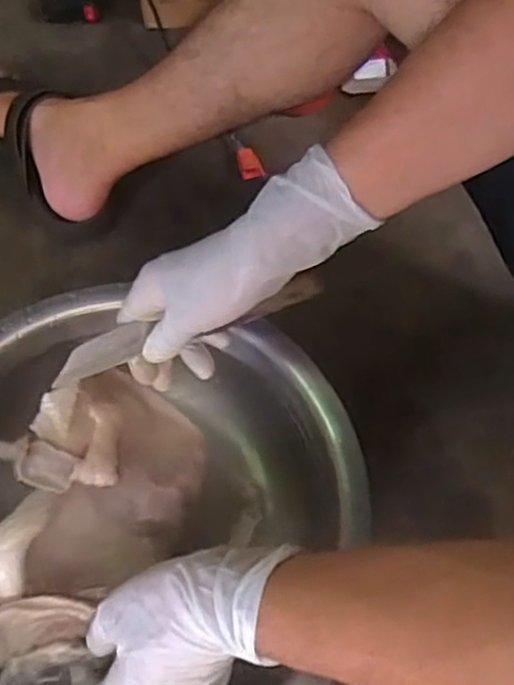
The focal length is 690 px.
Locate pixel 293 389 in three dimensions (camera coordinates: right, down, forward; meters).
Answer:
(0.028, 0.034, 0.548)

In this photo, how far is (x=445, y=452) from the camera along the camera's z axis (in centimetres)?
60.4

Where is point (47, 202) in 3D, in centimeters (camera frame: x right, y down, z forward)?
(-21.5, -14.5, 68.7)

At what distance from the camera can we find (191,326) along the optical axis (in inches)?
17.20

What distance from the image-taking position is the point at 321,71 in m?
0.531

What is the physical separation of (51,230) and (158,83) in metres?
0.201

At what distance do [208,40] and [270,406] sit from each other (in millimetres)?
314

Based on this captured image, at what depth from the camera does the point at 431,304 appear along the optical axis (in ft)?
2.224

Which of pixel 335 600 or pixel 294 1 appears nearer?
pixel 335 600

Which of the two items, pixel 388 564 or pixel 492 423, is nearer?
pixel 388 564

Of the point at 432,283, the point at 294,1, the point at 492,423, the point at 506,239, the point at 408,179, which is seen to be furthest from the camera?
the point at 432,283

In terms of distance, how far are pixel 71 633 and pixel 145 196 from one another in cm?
44.8

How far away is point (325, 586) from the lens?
1.178ft

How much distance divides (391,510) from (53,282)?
38.8 centimetres

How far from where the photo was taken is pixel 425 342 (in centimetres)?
68.0

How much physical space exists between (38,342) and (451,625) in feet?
1.230

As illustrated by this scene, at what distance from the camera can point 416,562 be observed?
0.336 metres

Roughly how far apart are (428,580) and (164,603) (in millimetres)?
155

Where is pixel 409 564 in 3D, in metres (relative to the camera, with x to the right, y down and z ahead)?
(0.070, 0.101, 0.339)

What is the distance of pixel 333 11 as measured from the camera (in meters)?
0.482

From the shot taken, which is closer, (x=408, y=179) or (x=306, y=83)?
(x=408, y=179)

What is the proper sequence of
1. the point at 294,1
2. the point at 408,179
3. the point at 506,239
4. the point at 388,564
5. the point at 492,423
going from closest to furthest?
the point at 388,564 → the point at 408,179 → the point at 506,239 → the point at 294,1 → the point at 492,423

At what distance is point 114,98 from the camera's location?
619 millimetres
